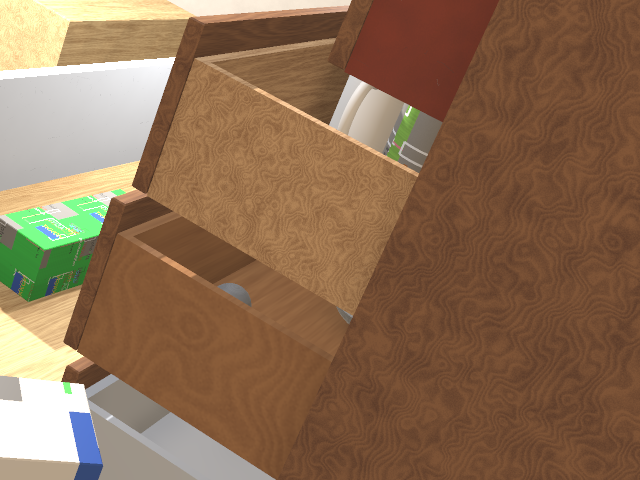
What depth does the camera see point (48, 246) at? Answer in a sentence. -> It's roughly 104.3 centimetres from the lens.
Is the box at pixel (51, 245) further back in the scene than point (582, 186)? -> Yep
Which has the larger distance to the camera, point (70, 250) or point (434, 477)? Answer in a sentence. -> My answer is point (70, 250).
So how far is the box at pixel (51, 245) from point (225, 459)? Answer in a sentence. -> I get 29.4 centimetres.
Between point (243, 452) and point (225, 459), what's closest to the camera? Tell me briefly. -> Point (243, 452).
